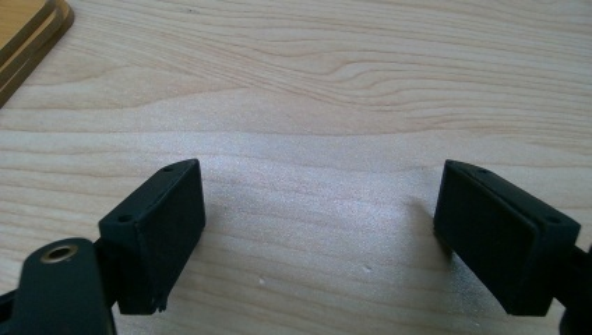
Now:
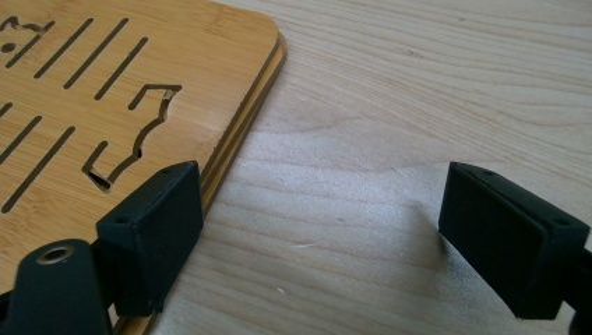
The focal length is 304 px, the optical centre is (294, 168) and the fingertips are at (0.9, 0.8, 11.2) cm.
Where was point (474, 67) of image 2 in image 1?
[242, 17]
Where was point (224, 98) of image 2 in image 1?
out of view
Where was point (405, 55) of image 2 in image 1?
[183, 12]
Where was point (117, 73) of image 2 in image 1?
out of view
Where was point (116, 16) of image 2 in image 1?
out of view
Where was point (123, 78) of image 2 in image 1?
out of view
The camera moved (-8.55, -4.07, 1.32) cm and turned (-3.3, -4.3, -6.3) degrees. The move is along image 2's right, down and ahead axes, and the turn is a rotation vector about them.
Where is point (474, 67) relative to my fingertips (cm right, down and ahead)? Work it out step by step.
Same point in image 1: (242, 17)
Lens distortion: small
Corrected for the turn = (242, 17) rotated by (3.3, 4.3, 6.3) degrees = (282, -8)
Shift in x = 282 − 474 = -192 px
Pixels from centre = 282 − 294 = -12 px
Depth = (focal length × move right − pixels from centre × move ahead) ÷ shift = (304 × (-8.55) − (-12) × 1.32) ÷ (-192) = (-2599.2 − (-15.84)) ÷ (-192) = -2583.36 ÷ (-192) = 13.5 cm
Right of the camera = (x − centre x) × depth ÷ focal length = (474 − 294) × 13.5 ÷ 304 = 8.0 cm
Down from the camera = (y − centre y) × depth ÷ focal length = (67 − 168) × 13.5 ÷ 304 = -4.5 cm
From the fingertips = (right, down, depth) − fingertips = (8.0, -4.5, 13.5) − (0.9, 0.8, 11.2) = (7.1, -5.3, 2.3) cm
If I closed now, would that point be between the fingertips? no
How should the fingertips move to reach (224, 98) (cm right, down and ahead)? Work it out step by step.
Same point in image 1: out of view, so can't triangulate
Estimated depth ≈ 12.0 cm
Right of the camera = (x − centre x) × depth ÷ focal length = (224 − 294) × 12.0 ÷ 304 = -2.8 cm
Down from the camera = (y − centre y) × depth ÷ focal length = (98 − 168) × 12.0 ÷ 304 = -2.8 cm
From the fingertips = (right, down, depth) − fingertips = (-2.8, -2.8, 12.0) − (0.9, 0.8, 11.2) = (-3.7, -3.6, 0.8) cm
If I closed now, would that point be between the fingertips? no
